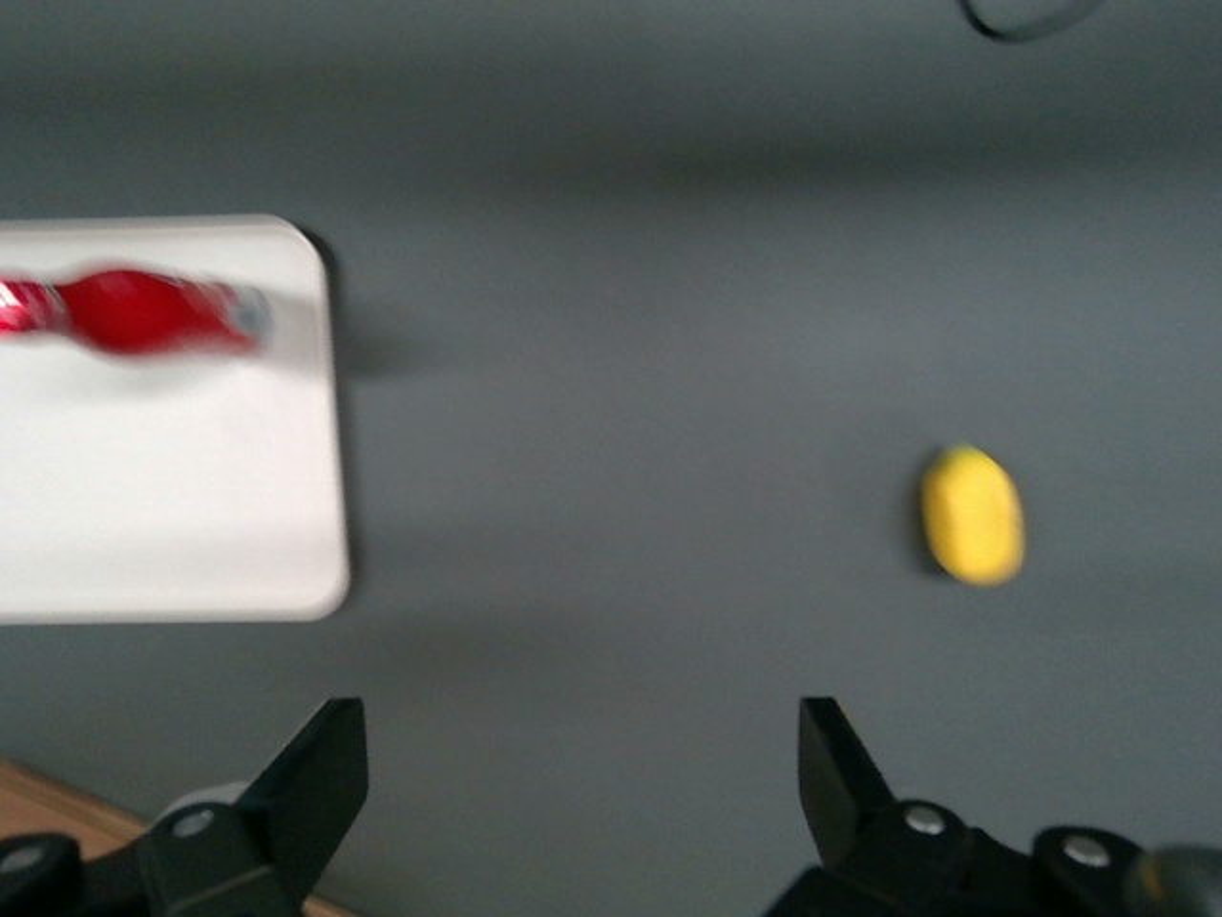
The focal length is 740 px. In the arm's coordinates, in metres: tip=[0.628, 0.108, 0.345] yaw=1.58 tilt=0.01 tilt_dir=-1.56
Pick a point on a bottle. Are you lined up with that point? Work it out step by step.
Bottle: pixel (121, 310)
Going straight down, the gripper lands at: (611, 470)
Gap right in the picture ≈ -0.247 m
Gap up in the picture ≈ 0.104 m
Picture right, in the arm's axes = (cos(yaw), sin(yaw)) = (cos(1.58), sin(1.58)) = (-0.009, 1.000)
Picture up, in the arm's axes = (-sin(yaw), cos(yaw)) = (-1.000, -0.009)
Move = gap right × picture right + gap up × picture up = -0.247 × (-0.009, 1.000) + 0.104 × (-1.000, -0.009) = (-0.102, -0.248) m
Goal = tip + move = (0.628, 0.108) + (-0.102, -0.248) = (0.526, -0.140) m
Distance to move = √((-0.102)² + (-0.248)²) = 0.268 m
Lined up (within 0.02 m)? 0.268 ≥ 0.02, so no
